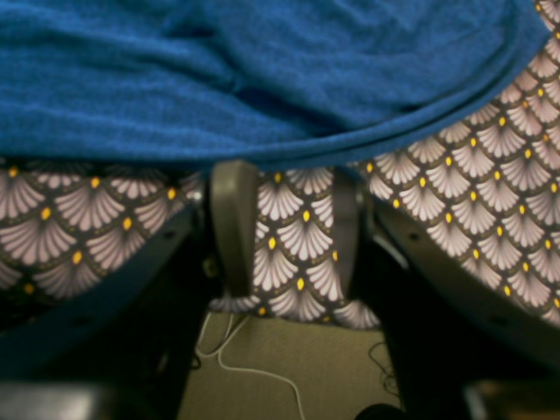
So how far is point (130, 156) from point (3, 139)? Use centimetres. 6.2 centimetres
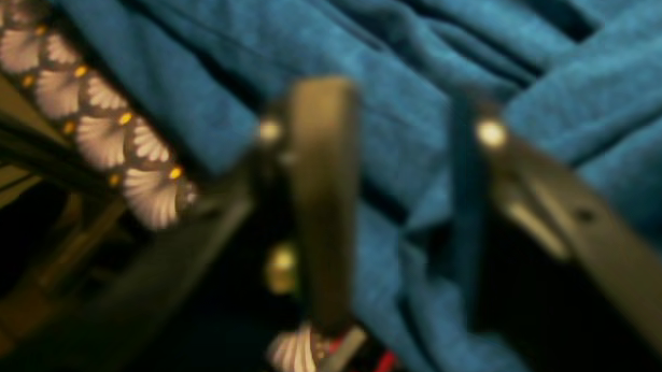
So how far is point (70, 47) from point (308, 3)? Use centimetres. 11.7 centimetres
